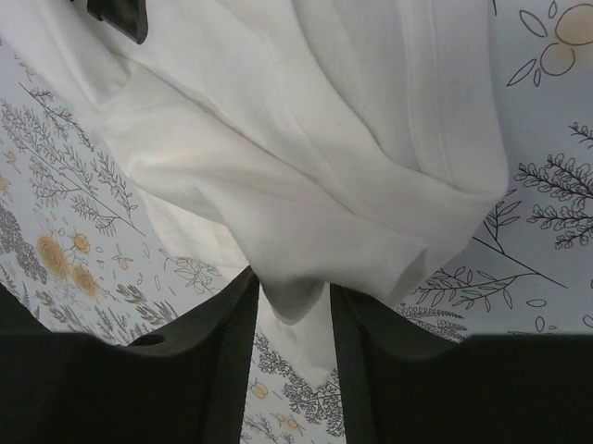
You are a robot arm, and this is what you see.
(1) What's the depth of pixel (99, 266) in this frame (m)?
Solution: The distance between the lens and pixel (99, 266) is 0.283 meters.
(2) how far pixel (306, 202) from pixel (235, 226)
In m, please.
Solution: The Euclidean distance from pixel (306, 202) to pixel (235, 226) measures 0.031 meters.
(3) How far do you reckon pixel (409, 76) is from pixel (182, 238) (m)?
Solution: The real-world distance between pixel (409, 76) and pixel (182, 238) is approximately 0.148 meters.
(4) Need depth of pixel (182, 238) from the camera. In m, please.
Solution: The distance from the camera to pixel (182, 238) is 0.212 meters.
